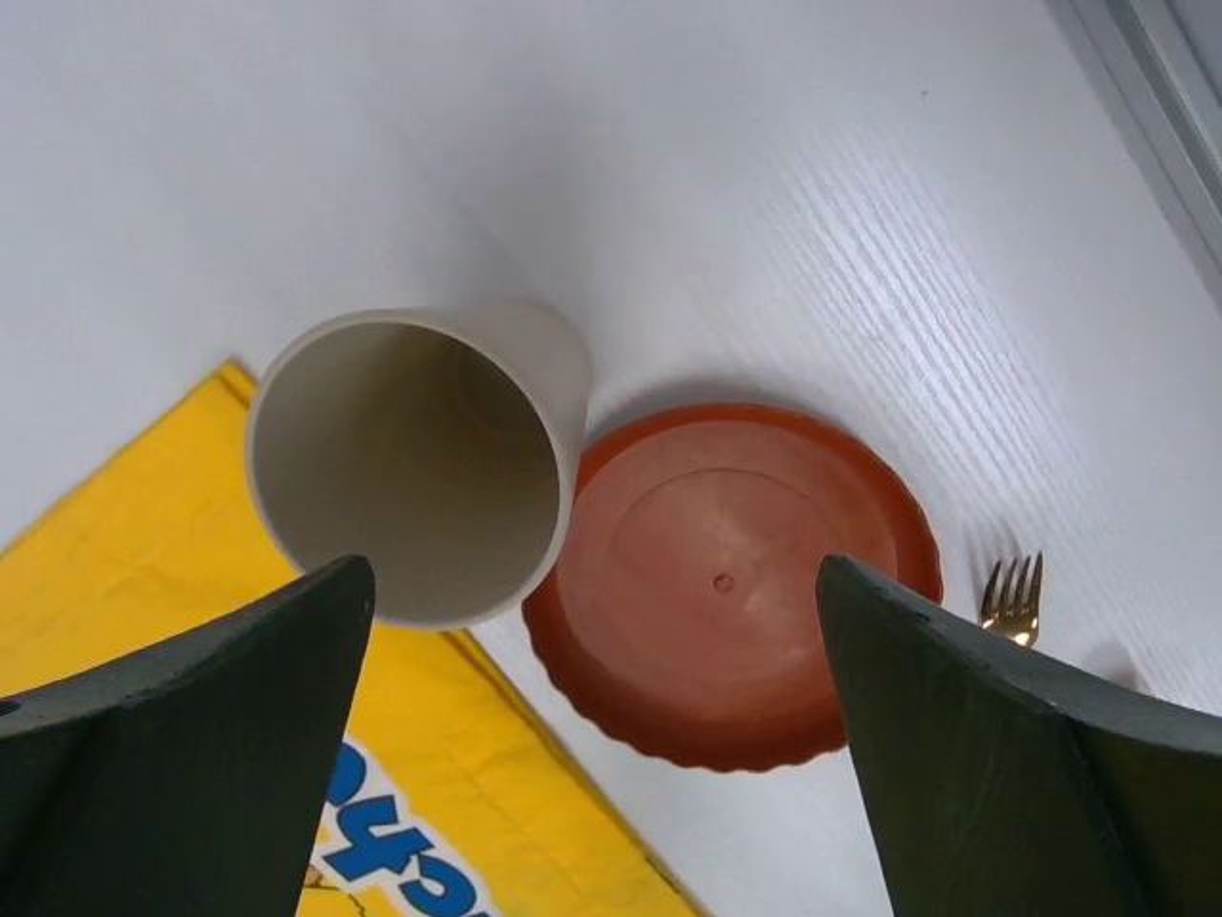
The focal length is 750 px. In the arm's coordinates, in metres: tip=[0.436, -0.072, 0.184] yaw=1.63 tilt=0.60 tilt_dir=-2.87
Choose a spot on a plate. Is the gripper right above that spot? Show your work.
Plate: at (673, 619)
Spot straight below the gripper: (655, 401)
Gap right in the image ≈ 0.011 m
Gap up in the image ≈ -0.100 m
Image right, in the arm's axes = (cos(yaw), sin(yaw)) = (cos(1.63), sin(1.63)) = (-0.059, 0.998)
Image up, in the arm's axes = (-sin(yaw), cos(yaw)) = (-0.998, -0.059)
Move = gap right × image right + gap up × image up = 0.011 × (-0.059, 0.998) + (-0.100) × (-0.998, -0.059) = (0.099, 0.017) m
Target = tip + move = (0.436, -0.072) + (0.099, 0.017) = (0.535, -0.055) m
Distance to move = √(0.099² + 0.017²) = 0.100 m
Lined up (within 0.02 m)? 0.100 ≥ 0.02, so no
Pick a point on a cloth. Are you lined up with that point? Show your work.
Cloth: at (472, 816)
Spot straight below the gripper: (655, 401)
Gap right in the image ≈ -0.088 m
Gap up in the image ≈ -0.222 m
Image right, in the arm's axes = (cos(yaw), sin(yaw)) = (cos(1.63), sin(1.63)) = (-0.059, 0.998)
Image up, in the arm's axes = (-sin(yaw), cos(yaw)) = (-0.998, -0.059)
Move = gap right × image right + gap up × image up = -0.088 × (-0.059, 0.998) + (-0.222) × (-0.998, -0.059) = (0.227, -0.075) m
Target = tip + move = (0.436, -0.072) + (0.227, -0.075) = (0.663, -0.147) m
Distance to move = √(0.227² + (-0.075)²) = 0.239 m
Lined up (within 0.02 m)? 0.239 ≥ 0.02, so no
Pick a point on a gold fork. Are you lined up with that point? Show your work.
Gold fork: at (1012, 597)
Spot straight below the gripper: (655, 401)
Gap right in the image ≈ 0.154 m
Gap up in the image ≈ -0.079 m
Image right, in the arm's axes = (cos(yaw), sin(yaw)) = (cos(1.63), sin(1.63)) = (-0.059, 0.998)
Image up, in the arm's axes = (-sin(yaw), cos(yaw)) = (-0.998, -0.059)
Move = gap right × image right + gap up × image up = 0.154 × (-0.059, 0.998) + (-0.079) × (-0.998, -0.059) = (0.070, 0.158) m
Target = tip + move = (0.436, -0.072) + (0.070, 0.158) = (0.506, 0.086) m
Distance to move = √(0.070² + 0.158²) = 0.173 m
Lined up (within 0.02 m)? 0.173 ≥ 0.02, so no
